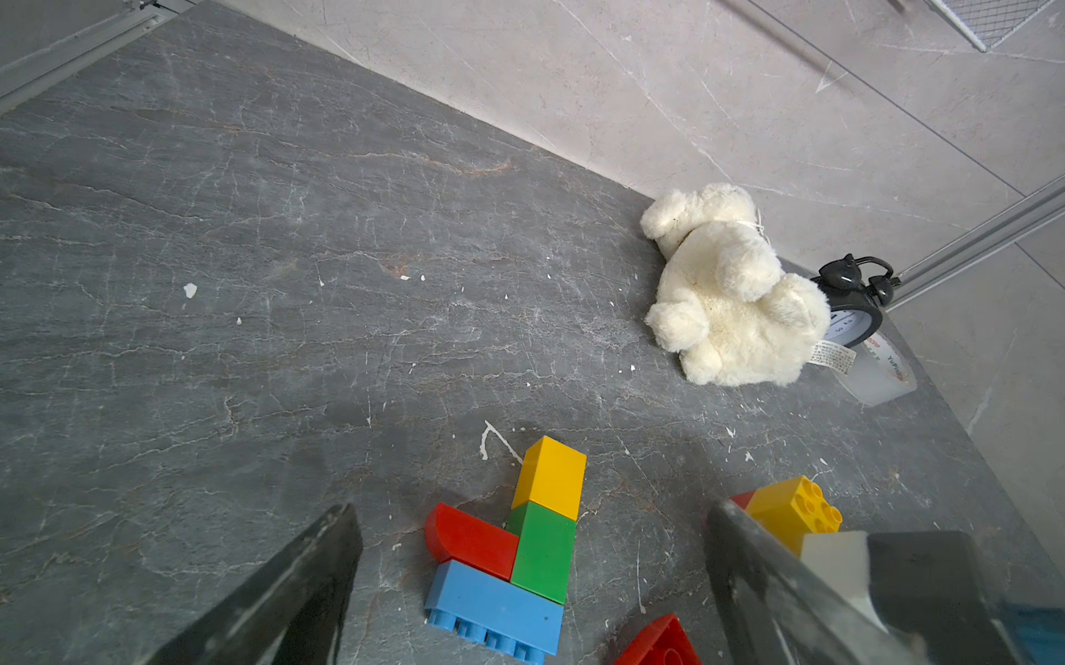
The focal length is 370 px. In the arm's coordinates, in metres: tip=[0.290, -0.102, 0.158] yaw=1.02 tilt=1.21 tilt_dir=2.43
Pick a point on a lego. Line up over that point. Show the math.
Lego: at (463, 538)
Spot straight below the gripper: (430, 588)
Offset right in the image ~ 0.011 m
Offset up in the image ~ 0.020 m
Image right, in the arm's axes = (cos(yaw), sin(yaw)) = (cos(1.02), sin(1.02)) = (0.523, 0.852)
Image up, in the arm's axes = (-sin(yaw), cos(yaw)) = (-0.852, 0.523)
Move = offset right * image right + offset up * image up = 0.011 * (0.523, 0.852) + 0.020 * (-0.852, 0.523) = (-0.011, 0.020) m
New position = tip + move = (0.290, -0.102) + (-0.011, 0.020) = (0.279, -0.082) m
Length of the move = sqrt((-0.011)**2 + 0.020**2) = 0.023 m
Lined up to begin with (within 0.02 m)? 0.023 >= 0.02, so no
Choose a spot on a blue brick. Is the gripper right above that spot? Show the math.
Blue brick: at (497, 615)
Spot straight below the gripper: (430, 588)
Offset right in the image ~ 0.031 m
Offset up in the image ~ -0.009 m
Image right, in the arm's axes = (cos(yaw), sin(yaw)) = (cos(1.02), sin(1.02)) = (0.523, 0.852)
Image up, in the arm's axes = (-sin(yaw), cos(yaw)) = (-0.852, 0.523)
Move = offset right * image right + offset up * image up = 0.031 * (0.523, 0.852) + (-0.009) * (-0.852, 0.523) = (0.024, 0.022) m
New position = tip + move = (0.290, -0.102) + (0.024, 0.022) = (0.314, -0.080) m
Length of the move = sqrt(0.024**2 + 0.022**2) = 0.033 m
Lined up (within 0.02 m)? 0.033 >= 0.02, so no
